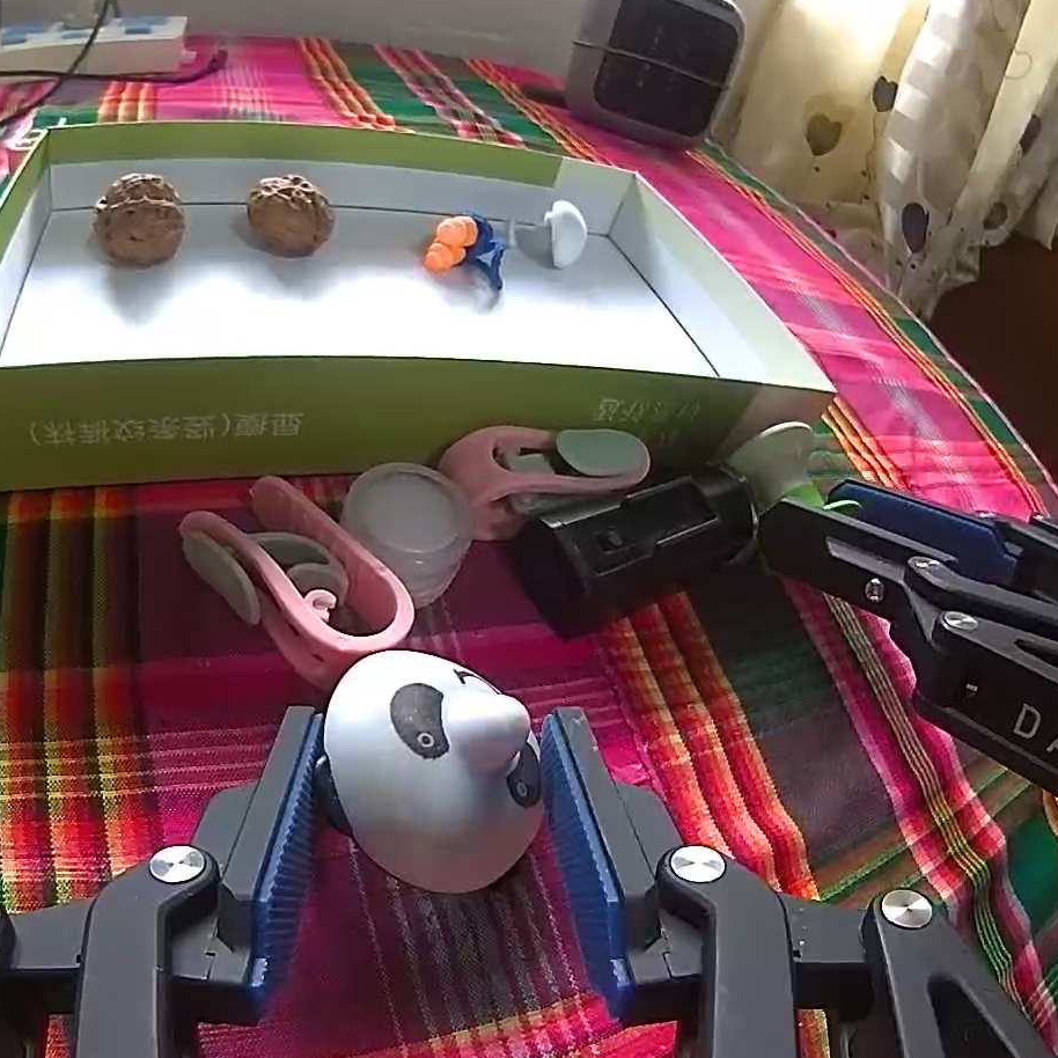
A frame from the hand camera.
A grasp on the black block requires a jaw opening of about 0.025 m.
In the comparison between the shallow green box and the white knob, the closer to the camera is the shallow green box.
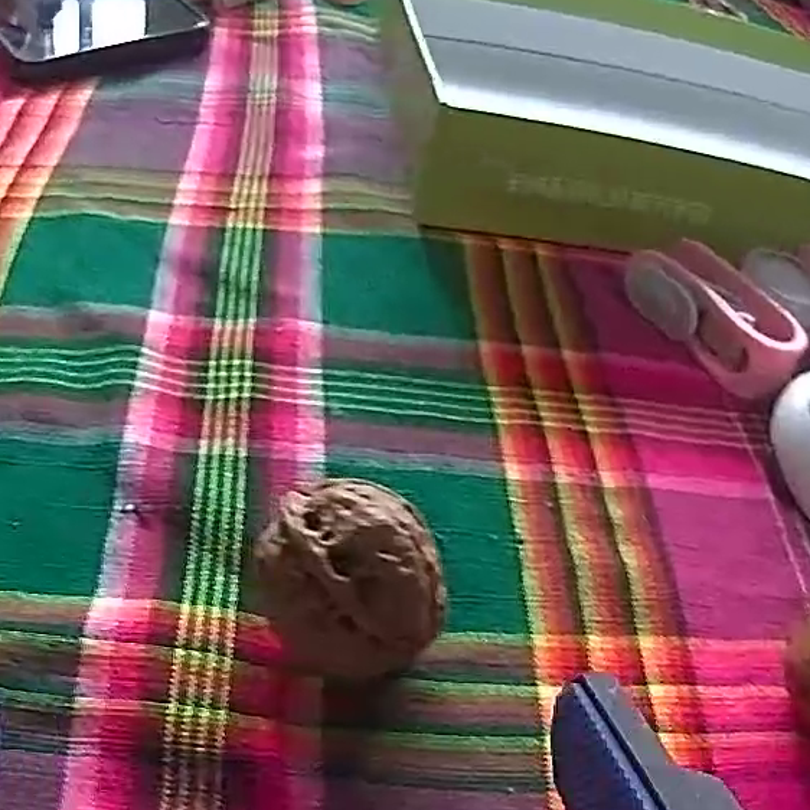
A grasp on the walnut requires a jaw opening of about 0.029 m.
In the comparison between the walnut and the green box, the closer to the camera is the walnut.
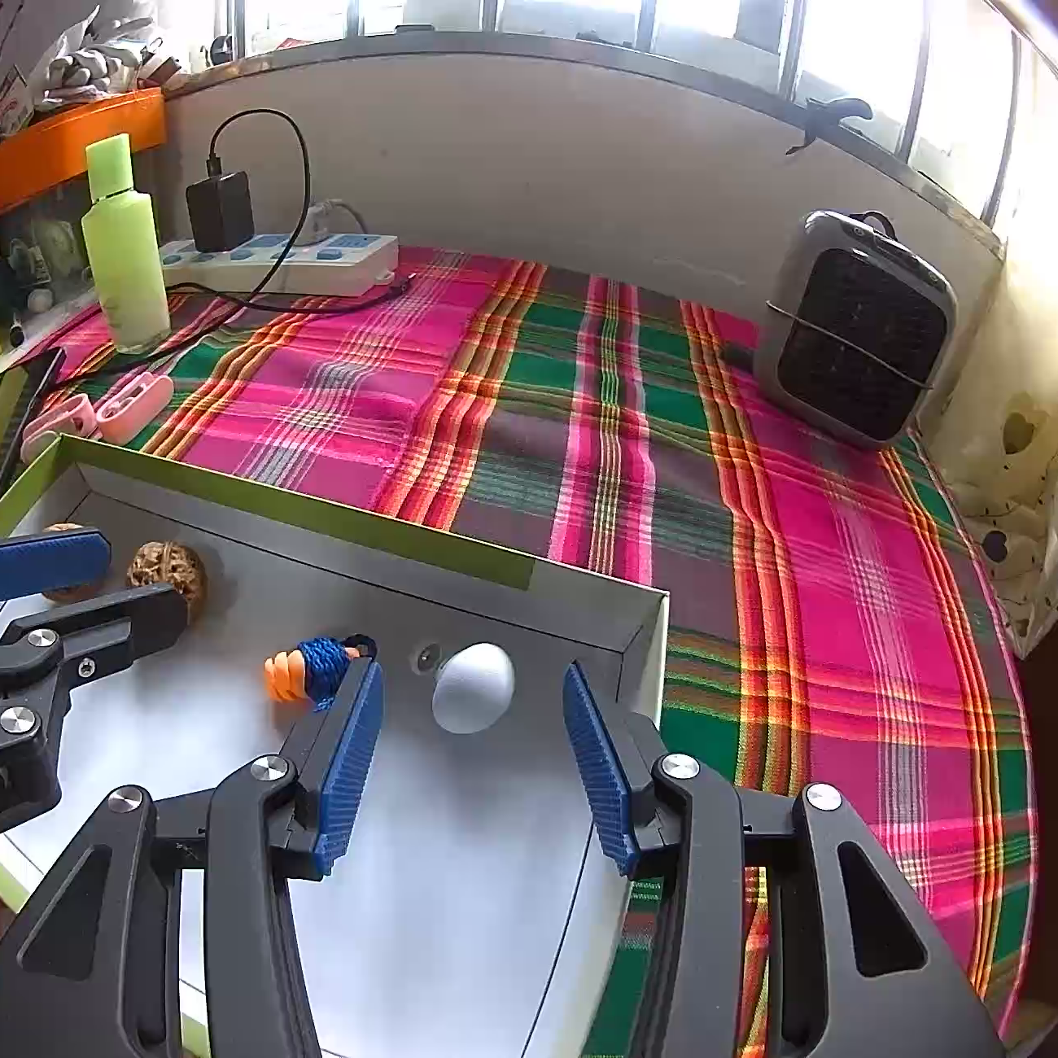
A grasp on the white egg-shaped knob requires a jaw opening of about 0.020 m.
